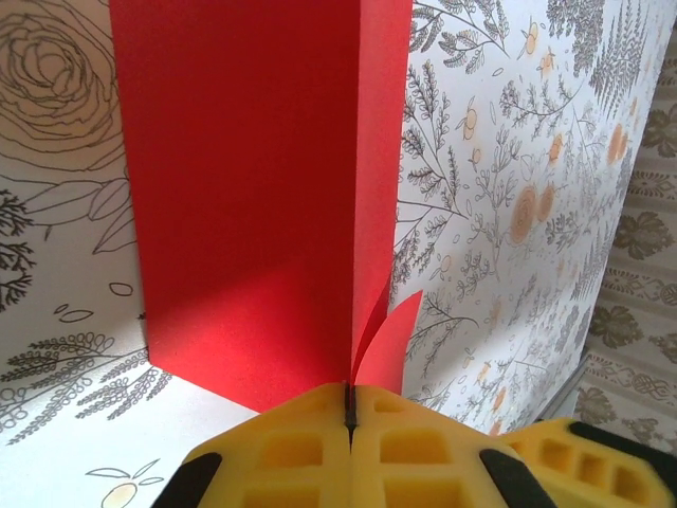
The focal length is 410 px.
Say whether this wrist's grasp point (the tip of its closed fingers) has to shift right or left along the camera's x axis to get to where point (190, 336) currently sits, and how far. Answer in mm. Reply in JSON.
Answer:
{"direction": "left", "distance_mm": 38}

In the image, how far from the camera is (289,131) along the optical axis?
0.07 m

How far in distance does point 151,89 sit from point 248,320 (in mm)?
51

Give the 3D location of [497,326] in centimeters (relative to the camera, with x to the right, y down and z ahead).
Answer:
(11.0, 5.1, 29.0)

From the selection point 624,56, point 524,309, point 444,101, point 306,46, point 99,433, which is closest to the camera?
point 306,46

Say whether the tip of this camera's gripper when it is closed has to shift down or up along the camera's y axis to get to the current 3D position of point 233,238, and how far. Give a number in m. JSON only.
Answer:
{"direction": "up", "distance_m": 0.038}

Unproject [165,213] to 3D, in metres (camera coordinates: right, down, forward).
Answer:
(-0.038, -0.009, 0.088)

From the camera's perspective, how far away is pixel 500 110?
0.21 metres

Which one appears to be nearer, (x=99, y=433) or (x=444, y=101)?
(x=99, y=433)

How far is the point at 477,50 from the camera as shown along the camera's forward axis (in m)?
0.18

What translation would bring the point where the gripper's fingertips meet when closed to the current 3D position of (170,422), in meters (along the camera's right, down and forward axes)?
(-0.049, 0.012, 0.020)

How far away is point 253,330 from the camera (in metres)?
0.09

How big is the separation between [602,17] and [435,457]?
0.34 m

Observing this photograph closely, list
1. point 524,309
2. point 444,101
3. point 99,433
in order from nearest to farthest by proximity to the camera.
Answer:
1. point 99,433
2. point 444,101
3. point 524,309

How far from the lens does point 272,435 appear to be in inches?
2.76

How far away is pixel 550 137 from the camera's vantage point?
0.27 m

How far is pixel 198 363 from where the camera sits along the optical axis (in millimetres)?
100

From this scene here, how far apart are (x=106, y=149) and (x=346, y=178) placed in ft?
0.17

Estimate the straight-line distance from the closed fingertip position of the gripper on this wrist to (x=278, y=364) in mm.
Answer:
19

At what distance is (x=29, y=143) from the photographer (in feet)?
0.25

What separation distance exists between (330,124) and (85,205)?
0.05 meters

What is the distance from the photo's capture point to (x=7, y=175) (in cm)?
7.4

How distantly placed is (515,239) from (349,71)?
0.766 feet

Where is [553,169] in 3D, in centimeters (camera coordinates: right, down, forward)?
(15.0, -6.0, 29.0)

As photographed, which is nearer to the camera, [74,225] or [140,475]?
[74,225]

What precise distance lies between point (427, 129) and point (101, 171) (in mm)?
122

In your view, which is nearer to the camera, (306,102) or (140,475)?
(306,102)
